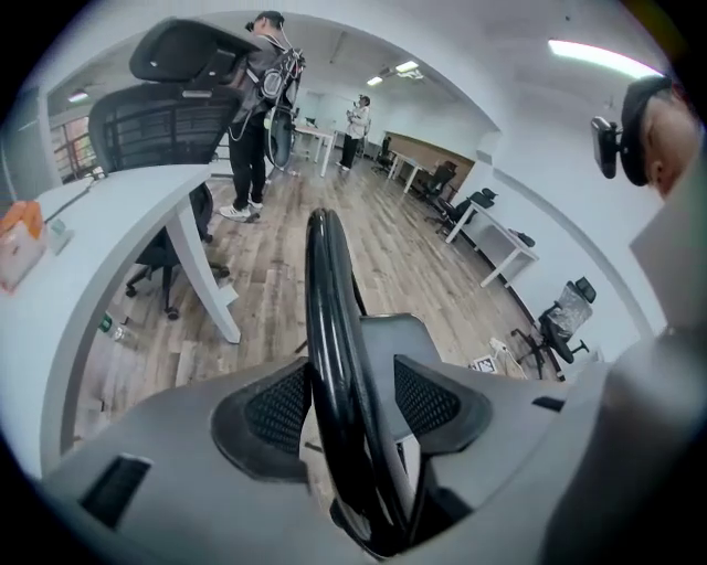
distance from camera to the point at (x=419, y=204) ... 345cm
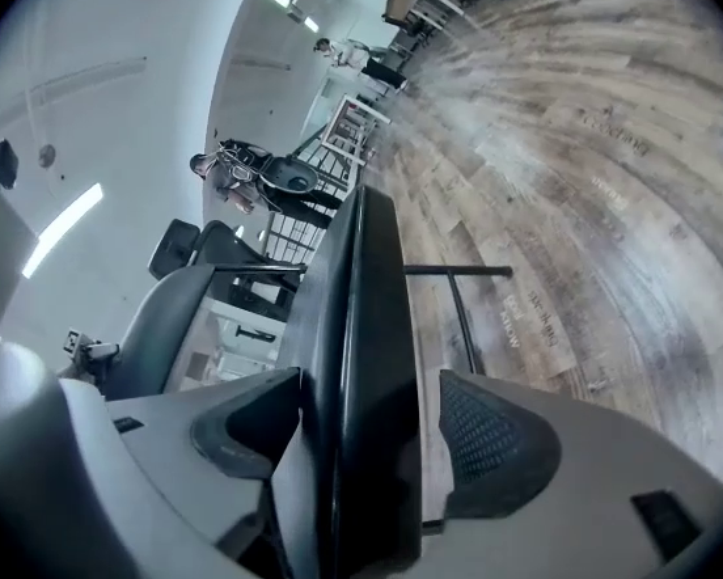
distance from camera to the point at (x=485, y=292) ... 46cm
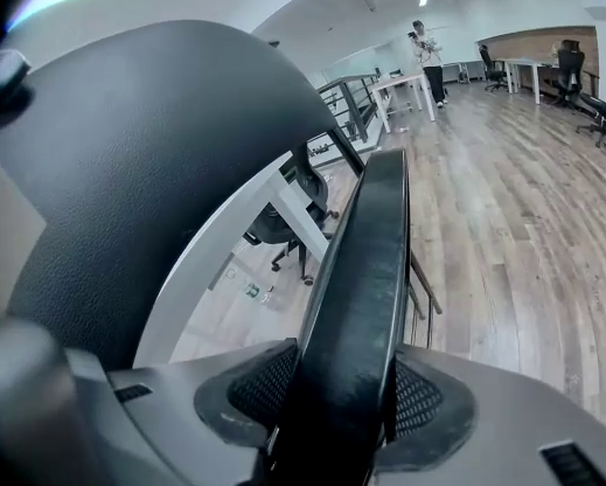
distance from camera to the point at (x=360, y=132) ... 216cm
